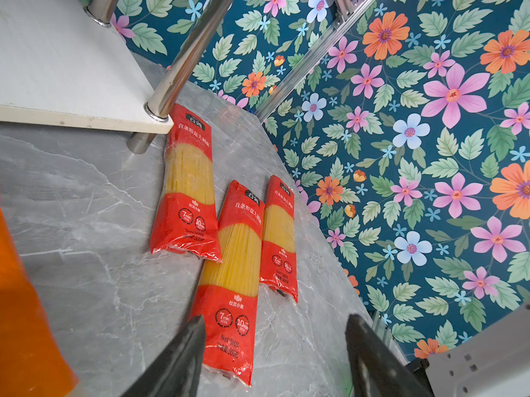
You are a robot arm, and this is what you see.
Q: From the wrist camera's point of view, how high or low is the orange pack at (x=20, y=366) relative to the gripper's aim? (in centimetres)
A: down: 4.4
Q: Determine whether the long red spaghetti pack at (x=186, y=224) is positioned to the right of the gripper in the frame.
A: No
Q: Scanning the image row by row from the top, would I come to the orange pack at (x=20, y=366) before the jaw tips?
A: No
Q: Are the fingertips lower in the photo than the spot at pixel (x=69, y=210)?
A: Yes
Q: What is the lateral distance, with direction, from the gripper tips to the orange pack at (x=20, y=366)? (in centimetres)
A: left: 14.3
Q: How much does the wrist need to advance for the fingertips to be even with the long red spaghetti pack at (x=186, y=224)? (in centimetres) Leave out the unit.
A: 17.5
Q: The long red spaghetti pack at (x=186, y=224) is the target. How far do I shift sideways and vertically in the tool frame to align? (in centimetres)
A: left: 11.2, down: 6.0
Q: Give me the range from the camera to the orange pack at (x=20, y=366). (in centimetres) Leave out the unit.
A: 12.3
